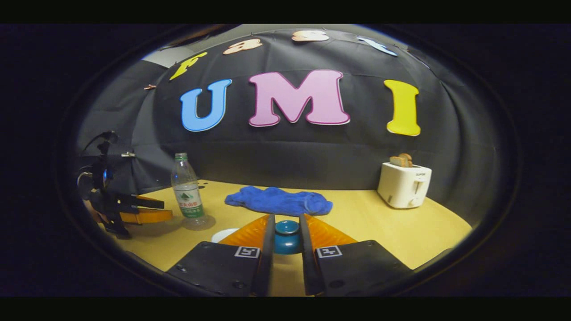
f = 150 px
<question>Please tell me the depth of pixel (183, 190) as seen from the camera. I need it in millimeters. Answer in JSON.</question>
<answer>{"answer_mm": 259}</answer>
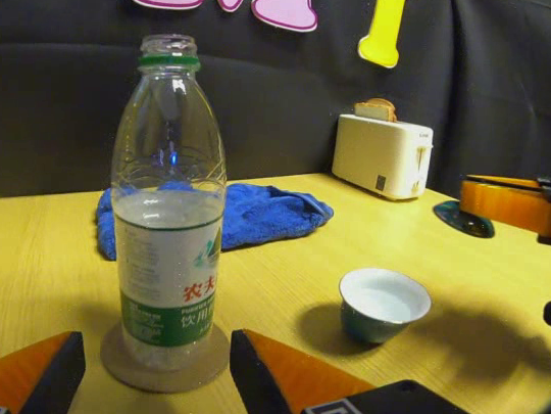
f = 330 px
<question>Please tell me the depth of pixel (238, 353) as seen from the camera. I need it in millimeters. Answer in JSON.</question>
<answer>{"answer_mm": 148}</answer>
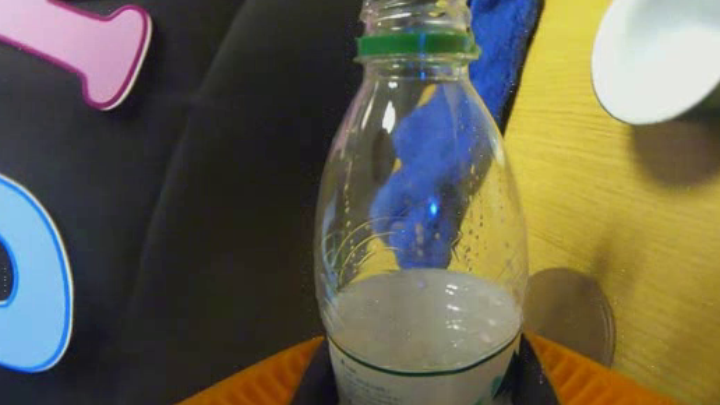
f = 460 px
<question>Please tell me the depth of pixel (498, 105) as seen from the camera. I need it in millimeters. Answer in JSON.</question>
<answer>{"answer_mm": 346}</answer>
